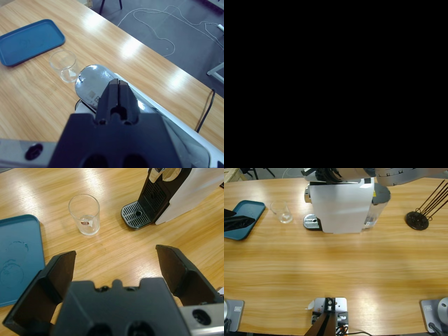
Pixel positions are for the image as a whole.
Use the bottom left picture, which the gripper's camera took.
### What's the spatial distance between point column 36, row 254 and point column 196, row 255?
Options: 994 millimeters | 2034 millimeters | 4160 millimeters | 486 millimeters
486 millimeters

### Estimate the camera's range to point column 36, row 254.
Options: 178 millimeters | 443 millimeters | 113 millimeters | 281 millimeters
281 millimeters

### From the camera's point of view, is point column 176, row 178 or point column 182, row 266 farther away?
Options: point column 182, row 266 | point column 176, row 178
point column 176, row 178

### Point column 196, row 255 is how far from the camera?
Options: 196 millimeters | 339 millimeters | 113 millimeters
339 millimeters

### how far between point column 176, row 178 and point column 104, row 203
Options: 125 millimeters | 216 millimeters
216 millimeters

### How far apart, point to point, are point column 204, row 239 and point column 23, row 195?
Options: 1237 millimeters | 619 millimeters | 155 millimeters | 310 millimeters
619 millimeters

